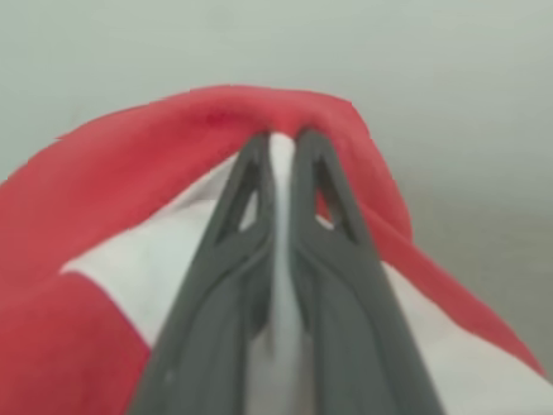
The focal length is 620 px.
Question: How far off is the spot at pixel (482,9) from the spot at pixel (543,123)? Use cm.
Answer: Roughly 9.9 centimeters in a straight line.

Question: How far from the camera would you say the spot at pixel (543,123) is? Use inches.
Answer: I'd say 17.8 inches.

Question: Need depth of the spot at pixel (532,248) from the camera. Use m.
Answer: Around 0.357 meters.

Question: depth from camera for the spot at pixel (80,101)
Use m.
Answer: About 0.571 meters.

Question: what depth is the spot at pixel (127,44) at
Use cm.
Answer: Estimated at 51.7 centimeters.

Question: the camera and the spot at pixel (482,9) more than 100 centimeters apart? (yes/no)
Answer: no

